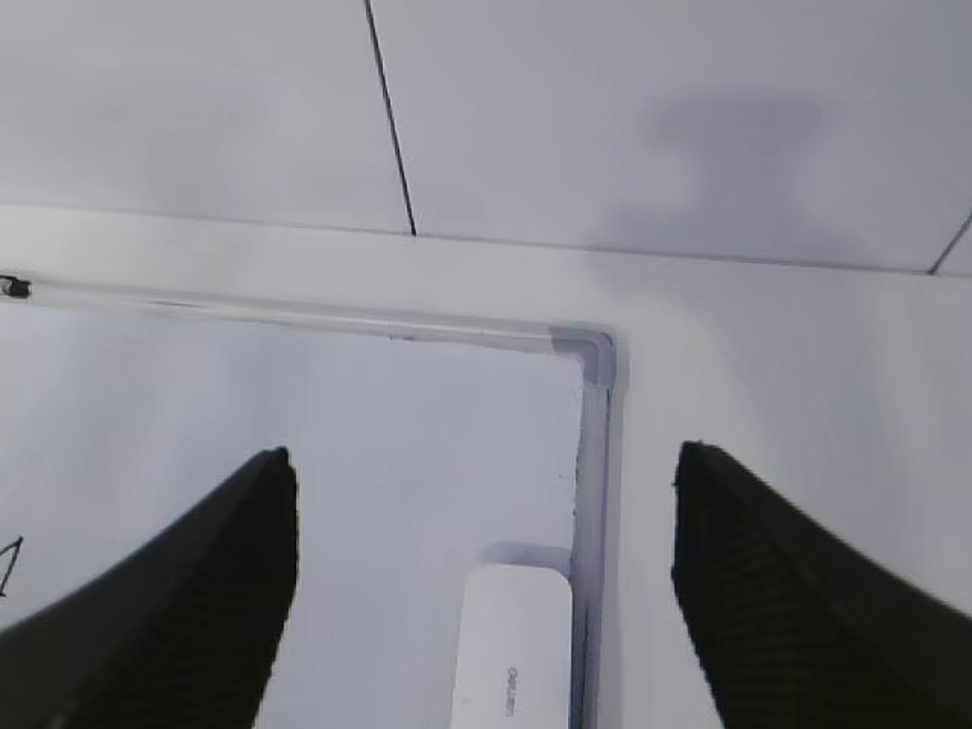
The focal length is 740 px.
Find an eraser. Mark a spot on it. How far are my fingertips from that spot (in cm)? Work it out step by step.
Where the fingertips would meet: at (482, 492), depth ≈ 12.1 cm
Eraser: at (514, 646), depth ≈ 40.8 cm
Ahead = object depth - fingertip depth = 40.8 - 12.1 = 28.7 cm
Right of the fingertips ≈ 1.4 cm
Down from the fingertips ≈ 14.3 cm
Total distance = √(ahead² + right² + down²) = √(28.7² + 1.4² + 14.3²) = 32.1 cm
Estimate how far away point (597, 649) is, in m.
0.435
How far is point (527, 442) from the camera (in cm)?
50.2
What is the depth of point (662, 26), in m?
0.423
